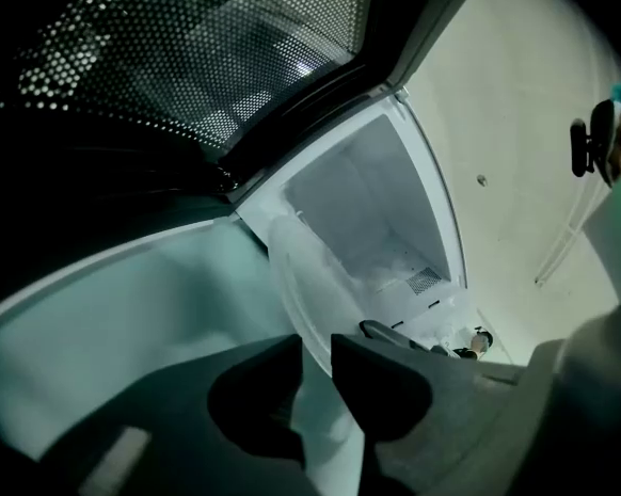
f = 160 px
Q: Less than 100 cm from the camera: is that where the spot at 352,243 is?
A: Yep.
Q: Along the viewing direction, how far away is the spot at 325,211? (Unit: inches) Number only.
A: 17.3
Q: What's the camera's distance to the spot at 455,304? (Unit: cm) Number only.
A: 22.1
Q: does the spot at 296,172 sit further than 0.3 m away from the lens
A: Nope.
